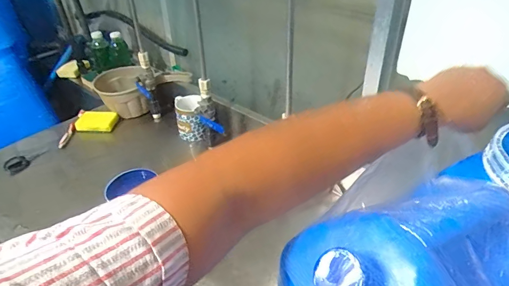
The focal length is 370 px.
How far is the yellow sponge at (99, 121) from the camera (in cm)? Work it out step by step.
Opposite edges: (75, 121), (118, 122)
Real size ≈ 12.6 cm
Size in the image = sqrt((118 - 75)^2 + (122 - 121)^2) = 43 px
Depth = focal length * real size / size in the image = 370 * 12.6 / 43 = 108.4 cm
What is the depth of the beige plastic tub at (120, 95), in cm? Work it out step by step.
Opposite edges: (92, 82), (148, 111)
Real size ≈ 19.5 cm
Size in the image = sqrt((148 - 92)^2 + (111 - 82)^2) = 63 px
Depth = focal length * real size / size in the image = 370 * 19.5 / 63 = 114.5 cm
